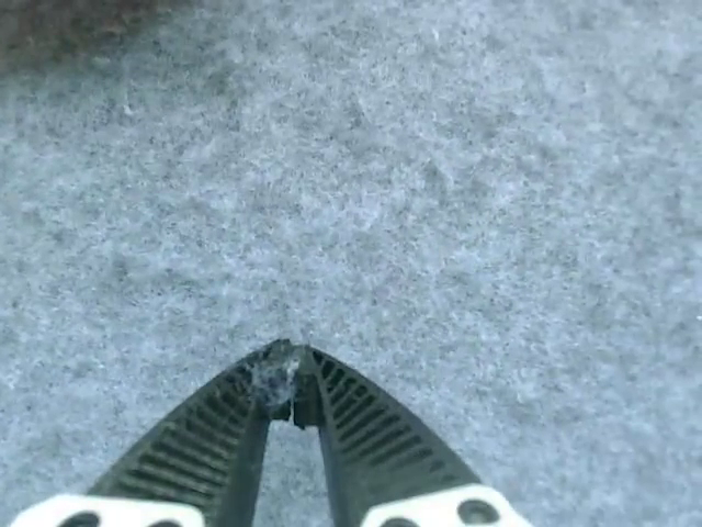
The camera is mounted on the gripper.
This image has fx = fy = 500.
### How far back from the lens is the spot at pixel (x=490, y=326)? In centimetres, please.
around 13.6 cm

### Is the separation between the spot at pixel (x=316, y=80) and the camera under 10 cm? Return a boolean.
false

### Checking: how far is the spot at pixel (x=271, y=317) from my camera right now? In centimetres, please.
around 14.4 cm

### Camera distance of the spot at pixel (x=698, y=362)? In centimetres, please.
around 12.8 cm

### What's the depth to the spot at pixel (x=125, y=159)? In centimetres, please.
around 15.7 cm

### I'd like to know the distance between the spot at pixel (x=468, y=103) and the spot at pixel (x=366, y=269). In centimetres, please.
around 5.7 cm

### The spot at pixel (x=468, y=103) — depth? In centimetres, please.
around 14.5 cm

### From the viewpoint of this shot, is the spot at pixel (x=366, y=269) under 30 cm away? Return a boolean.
true

